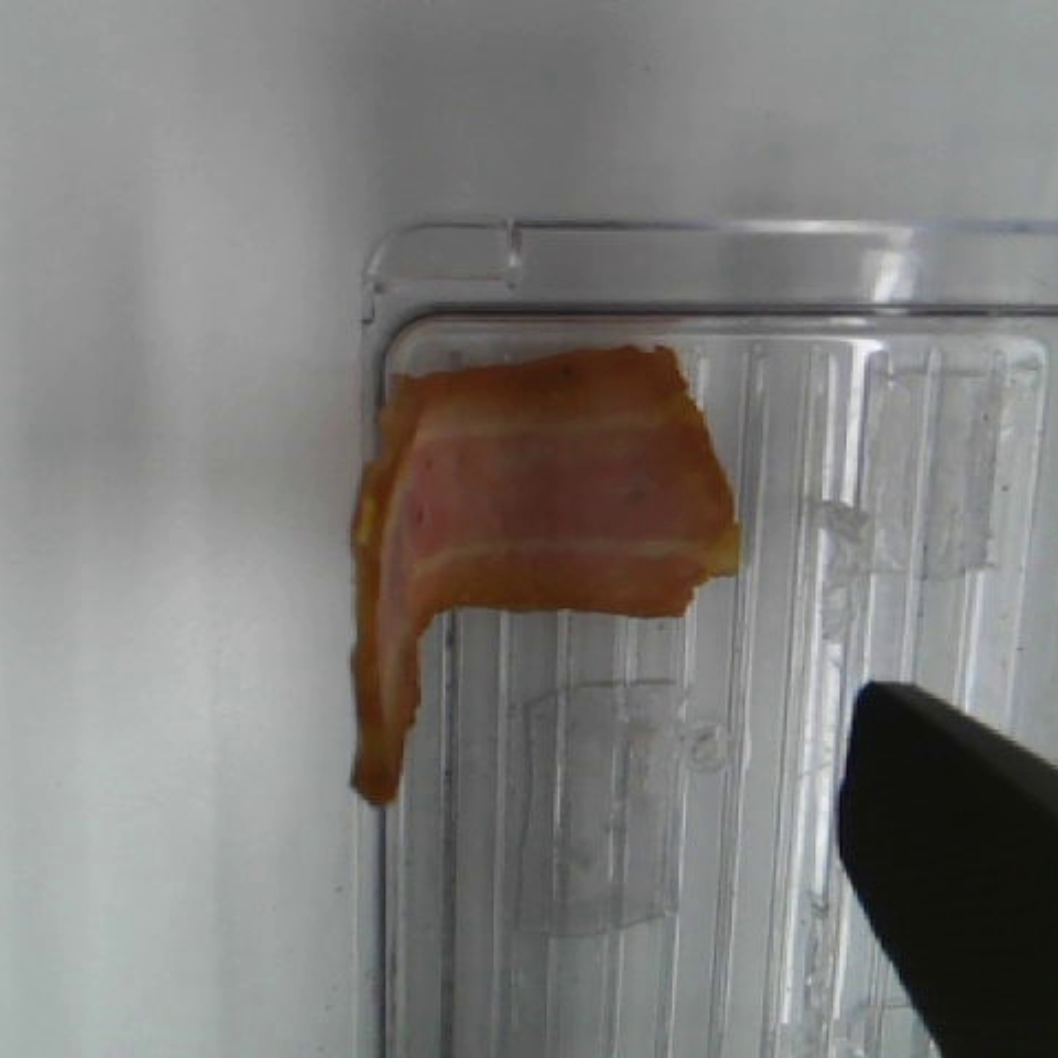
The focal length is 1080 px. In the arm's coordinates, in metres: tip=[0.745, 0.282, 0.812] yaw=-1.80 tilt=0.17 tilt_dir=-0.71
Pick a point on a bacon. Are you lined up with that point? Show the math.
Bacon: pixel (556, 483)
Spot straight below the gripper: (411, 766)
Error right in the image ≈ 0.033 m
Error up in the image ≈ 0.015 m
Image right, in the arm's axes = (cos(yaw), sin(yaw)) = (cos(-1.80), sin(-1.80)) = (-0.227, -0.974)
Image up, in the arm's axes = (-sin(yaw), cos(yaw)) = (0.974, -0.227)
Move = error right × image right + error up × image up = 0.033 × (-0.227, -0.974) + 0.015 × (0.974, -0.227) = (0.007, -0.036) m
Goal = tip + move = (0.745, 0.282) + (0.007, -0.036) = (0.752, 0.246) m
Distance to move = √(0.007² + (-0.036)²) = 0.037 m
Lined up (within 0.02 m)? 0.037 ≥ 0.02, so no
